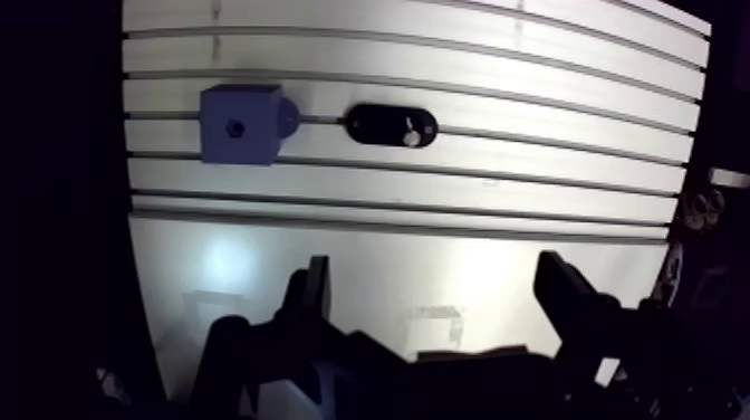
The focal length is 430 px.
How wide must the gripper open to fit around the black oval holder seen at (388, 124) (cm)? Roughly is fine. 5 cm
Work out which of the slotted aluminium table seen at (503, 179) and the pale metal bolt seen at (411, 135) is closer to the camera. the pale metal bolt
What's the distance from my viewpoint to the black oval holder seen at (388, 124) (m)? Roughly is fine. 0.47 m
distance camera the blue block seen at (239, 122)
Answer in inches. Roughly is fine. 16 in
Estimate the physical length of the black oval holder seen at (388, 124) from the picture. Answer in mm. 107 mm
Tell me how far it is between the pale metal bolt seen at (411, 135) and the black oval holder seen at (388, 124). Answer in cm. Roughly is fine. 5 cm
